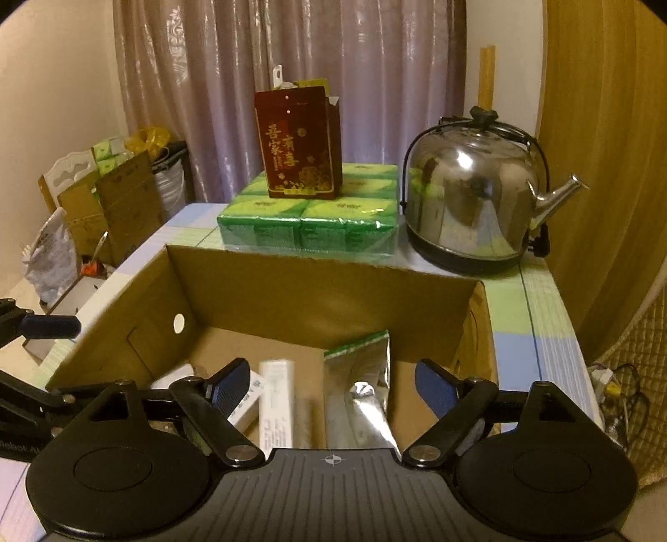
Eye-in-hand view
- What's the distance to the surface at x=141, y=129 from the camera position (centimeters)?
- Approximately 138.2 centimeters.
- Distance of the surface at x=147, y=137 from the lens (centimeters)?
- Roughly 124.6 centimeters from the viewpoint.
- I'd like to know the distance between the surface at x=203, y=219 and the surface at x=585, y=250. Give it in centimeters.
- Estimated: 87.2 centimeters.
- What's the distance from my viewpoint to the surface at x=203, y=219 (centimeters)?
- 63.8 centimeters.
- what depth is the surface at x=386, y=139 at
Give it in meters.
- It's 1.268 meters away.
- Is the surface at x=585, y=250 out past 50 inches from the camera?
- No
